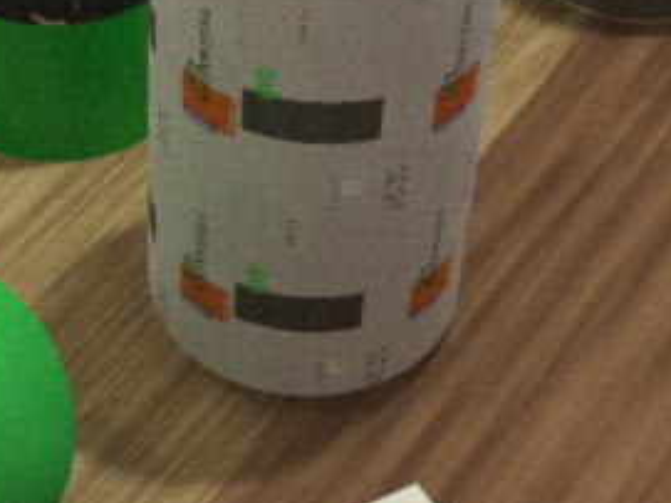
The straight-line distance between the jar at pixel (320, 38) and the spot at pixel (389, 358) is 0.089 meters.
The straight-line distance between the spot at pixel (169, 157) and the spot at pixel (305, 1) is 0.059 meters.
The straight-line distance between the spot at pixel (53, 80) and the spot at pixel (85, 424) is 0.077 meters.
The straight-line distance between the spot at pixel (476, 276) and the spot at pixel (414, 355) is 0.034 meters.
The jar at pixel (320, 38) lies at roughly 0.399 meters from the camera.
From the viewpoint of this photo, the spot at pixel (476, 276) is 0.500 meters away.
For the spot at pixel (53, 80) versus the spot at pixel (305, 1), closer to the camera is the spot at pixel (305, 1).
